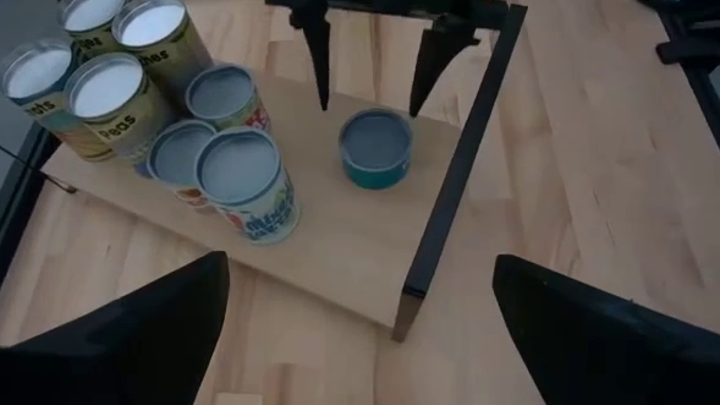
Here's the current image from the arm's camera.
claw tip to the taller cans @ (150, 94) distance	292 mm
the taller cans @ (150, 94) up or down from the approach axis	up
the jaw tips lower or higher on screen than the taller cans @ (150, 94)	lower
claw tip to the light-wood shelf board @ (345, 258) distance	219 mm
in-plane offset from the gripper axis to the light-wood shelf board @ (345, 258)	left by 3 mm / down by 96 mm
